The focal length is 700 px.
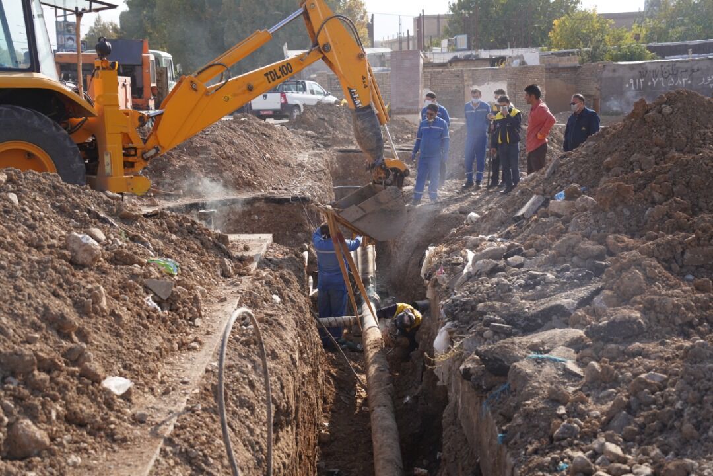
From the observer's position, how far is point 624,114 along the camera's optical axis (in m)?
26.8

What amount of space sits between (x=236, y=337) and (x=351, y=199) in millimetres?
3804

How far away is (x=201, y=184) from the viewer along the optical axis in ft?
39.4

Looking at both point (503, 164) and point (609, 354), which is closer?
point (609, 354)

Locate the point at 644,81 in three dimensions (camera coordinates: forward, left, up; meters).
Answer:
(26.66, -10.88, 5.91)

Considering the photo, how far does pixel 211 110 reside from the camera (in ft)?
27.3

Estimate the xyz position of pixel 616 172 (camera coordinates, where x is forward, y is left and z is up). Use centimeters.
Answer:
(728, -269, 68)

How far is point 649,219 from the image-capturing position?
20.4ft

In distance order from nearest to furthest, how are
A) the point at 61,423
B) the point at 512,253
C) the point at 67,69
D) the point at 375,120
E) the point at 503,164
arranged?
the point at 61,423 < the point at 512,253 < the point at 375,120 < the point at 503,164 < the point at 67,69

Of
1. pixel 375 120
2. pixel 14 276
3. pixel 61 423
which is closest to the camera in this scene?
pixel 61 423

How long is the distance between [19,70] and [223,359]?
5053 millimetres

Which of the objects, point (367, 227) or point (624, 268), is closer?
point (624, 268)

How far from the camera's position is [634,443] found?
3654mm

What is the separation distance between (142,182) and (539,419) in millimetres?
5583

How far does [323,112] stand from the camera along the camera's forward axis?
2145cm

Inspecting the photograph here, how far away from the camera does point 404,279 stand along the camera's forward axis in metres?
11.4

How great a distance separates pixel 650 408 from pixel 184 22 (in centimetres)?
3921

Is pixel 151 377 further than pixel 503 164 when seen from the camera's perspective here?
No

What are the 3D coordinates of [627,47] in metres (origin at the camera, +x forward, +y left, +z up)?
(36.25, -13.94, 9.80)

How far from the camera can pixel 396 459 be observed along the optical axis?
5848 mm

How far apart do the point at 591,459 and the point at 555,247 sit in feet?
10.3

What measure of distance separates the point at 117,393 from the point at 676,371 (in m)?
3.11

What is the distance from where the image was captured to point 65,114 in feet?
26.0
